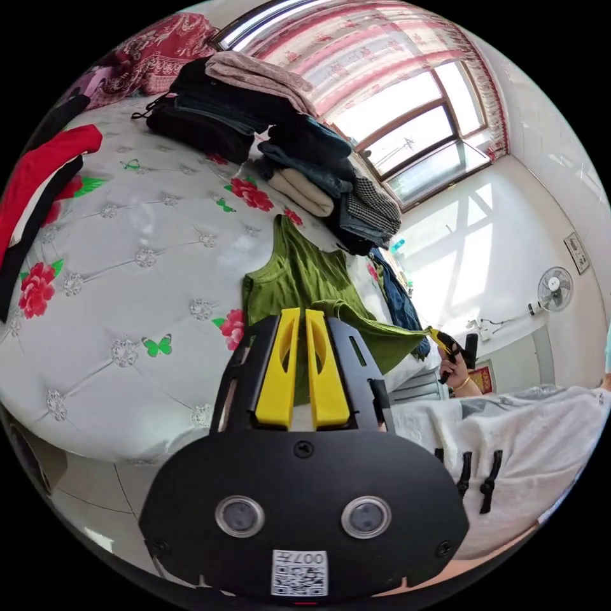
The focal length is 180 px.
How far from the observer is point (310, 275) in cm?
42.1

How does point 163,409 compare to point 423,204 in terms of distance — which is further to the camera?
point 423,204

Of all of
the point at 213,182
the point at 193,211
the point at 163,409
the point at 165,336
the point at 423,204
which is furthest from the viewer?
the point at 423,204

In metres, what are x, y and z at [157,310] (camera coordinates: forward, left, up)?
(0.165, 0.173, 0.000)

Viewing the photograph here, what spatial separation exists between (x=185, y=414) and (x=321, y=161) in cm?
66.6

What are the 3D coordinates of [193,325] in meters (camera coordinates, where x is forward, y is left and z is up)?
(0.193, 0.138, -0.018)

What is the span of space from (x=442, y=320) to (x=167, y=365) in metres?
2.082

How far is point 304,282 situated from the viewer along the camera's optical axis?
0.382 meters

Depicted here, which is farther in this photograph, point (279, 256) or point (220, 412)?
point (279, 256)

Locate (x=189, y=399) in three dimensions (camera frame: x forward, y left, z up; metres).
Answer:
(0.153, 0.124, -0.093)

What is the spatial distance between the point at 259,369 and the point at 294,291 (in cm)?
28.6

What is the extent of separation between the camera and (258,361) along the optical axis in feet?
0.267

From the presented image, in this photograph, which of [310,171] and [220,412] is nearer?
[220,412]

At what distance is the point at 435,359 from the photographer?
54.59 inches

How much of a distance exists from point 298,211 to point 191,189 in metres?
0.364

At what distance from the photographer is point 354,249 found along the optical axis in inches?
29.05

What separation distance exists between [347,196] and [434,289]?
1.643 meters

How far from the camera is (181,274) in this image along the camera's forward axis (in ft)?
0.669

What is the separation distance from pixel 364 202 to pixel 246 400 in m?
0.714

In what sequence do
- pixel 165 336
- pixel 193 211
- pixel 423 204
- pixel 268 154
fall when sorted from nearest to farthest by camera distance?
pixel 165 336 < pixel 193 211 < pixel 268 154 < pixel 423 204

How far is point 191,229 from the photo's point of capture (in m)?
0.237

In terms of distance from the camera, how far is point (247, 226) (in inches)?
13.30

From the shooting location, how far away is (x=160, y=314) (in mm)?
166
